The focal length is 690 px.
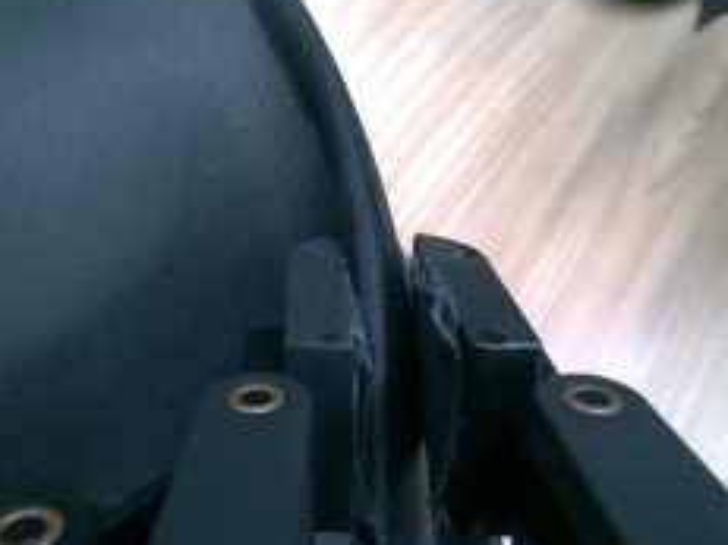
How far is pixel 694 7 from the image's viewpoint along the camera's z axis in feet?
0.986

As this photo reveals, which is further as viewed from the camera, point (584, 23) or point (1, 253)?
point (584, 23)

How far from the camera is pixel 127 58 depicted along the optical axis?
167 mm

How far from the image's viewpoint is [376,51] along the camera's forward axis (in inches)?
9.07

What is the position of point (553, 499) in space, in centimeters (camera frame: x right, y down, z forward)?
(2.0, 2.5, 7.5)

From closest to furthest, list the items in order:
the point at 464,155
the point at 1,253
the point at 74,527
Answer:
1. the point at 74,527
2. the point at 1,253
3. the point at 464,155

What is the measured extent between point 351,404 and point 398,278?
51mm

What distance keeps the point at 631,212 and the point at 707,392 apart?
66 mm

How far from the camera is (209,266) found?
0.155 metres

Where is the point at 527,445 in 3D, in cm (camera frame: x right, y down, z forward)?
(1.8, 1.9, 7.7)

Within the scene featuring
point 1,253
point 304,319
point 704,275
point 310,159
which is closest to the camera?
point 304,319

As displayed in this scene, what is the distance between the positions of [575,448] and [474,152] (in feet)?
0.577

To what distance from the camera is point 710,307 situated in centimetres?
25.1

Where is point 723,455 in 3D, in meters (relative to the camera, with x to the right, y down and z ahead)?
(0.118, 0.060, 0.233)

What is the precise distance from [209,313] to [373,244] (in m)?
0.041

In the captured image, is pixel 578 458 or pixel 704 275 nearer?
pixel 578 458

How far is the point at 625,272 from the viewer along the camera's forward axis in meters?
0.241

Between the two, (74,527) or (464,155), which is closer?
(74,527)

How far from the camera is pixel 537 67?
0.255 m

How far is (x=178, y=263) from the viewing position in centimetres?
15.3

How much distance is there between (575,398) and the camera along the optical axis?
0.077 metres

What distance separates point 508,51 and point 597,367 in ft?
0.380

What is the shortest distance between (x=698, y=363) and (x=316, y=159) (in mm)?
156
